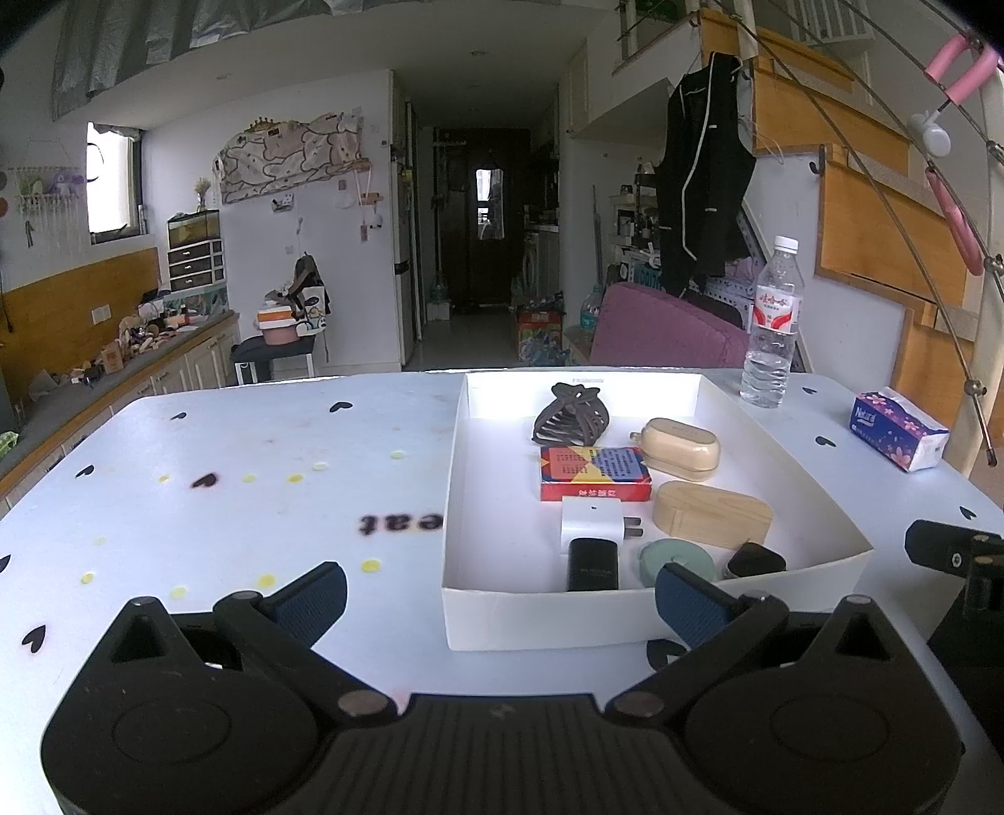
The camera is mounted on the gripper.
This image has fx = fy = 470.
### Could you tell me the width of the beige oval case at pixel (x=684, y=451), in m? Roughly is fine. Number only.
0.05

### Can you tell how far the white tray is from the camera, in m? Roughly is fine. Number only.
0.21

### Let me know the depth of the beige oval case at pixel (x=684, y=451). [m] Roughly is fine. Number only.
0.36

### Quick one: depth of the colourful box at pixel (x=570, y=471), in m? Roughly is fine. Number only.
0.36

